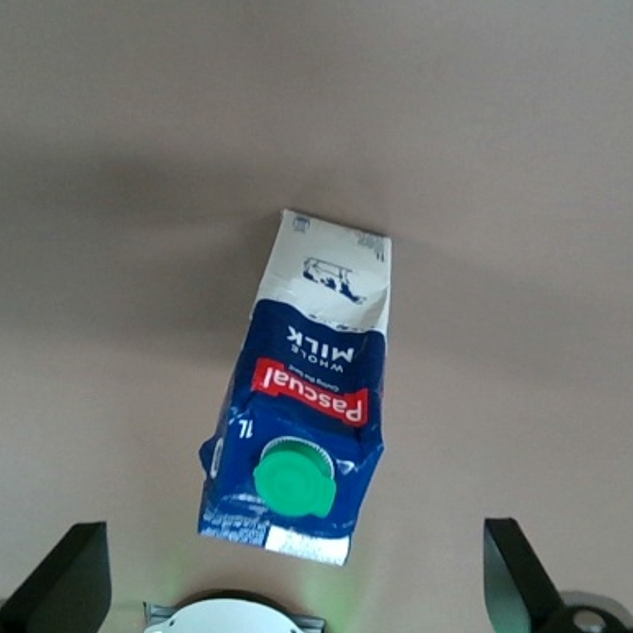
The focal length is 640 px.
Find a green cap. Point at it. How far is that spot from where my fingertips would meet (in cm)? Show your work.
Where the fingertips would meet: pixel (296, 530), depth ≈ 16.4 cm
Green cap: pixel (296, 469), depth ≈ 26.3 cm
Forward = object depth − fingertip depth = 26.3 − 16.4 = 9.9 cm
Right of the fingertips ≈ -0.7 cm
Down from the fingertips ≈ 1.1 cm
Total distance = √(forward² + right² + down²) = √(9.9² + (-0.7)² + 1.1²) = 10.0 cm
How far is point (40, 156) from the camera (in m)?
0.407
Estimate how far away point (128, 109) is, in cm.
39.0
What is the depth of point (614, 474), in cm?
53.5
